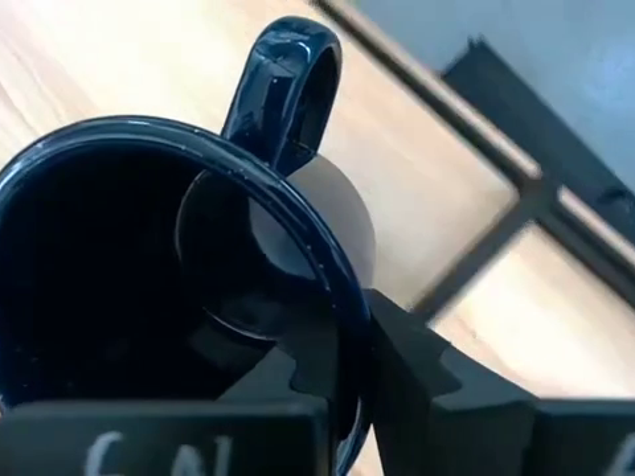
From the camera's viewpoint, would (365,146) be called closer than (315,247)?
No

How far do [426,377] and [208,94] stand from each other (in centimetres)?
18.8

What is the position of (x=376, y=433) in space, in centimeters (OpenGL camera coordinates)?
(1.1, -3.8, -8.3)

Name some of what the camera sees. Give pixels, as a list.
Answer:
- handle [281, 73]

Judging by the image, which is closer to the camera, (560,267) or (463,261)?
(463,261)

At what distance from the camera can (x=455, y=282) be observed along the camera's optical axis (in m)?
0.175

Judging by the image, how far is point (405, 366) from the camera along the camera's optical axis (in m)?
0.069

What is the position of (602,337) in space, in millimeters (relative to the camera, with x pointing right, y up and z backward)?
(222, -78, -336)

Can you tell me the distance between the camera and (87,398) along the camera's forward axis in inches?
4.38

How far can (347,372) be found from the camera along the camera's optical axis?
0.288ft

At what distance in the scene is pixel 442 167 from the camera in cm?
20.5

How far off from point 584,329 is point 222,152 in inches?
13.89

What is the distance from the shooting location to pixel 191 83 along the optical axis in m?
0.213

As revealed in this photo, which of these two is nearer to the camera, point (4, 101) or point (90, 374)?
point (90, 374)

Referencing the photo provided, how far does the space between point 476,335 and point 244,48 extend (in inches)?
10.54

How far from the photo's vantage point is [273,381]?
6.3cm

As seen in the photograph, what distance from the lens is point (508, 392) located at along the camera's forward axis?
61 millimetres

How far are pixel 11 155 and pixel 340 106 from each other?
16.9cm
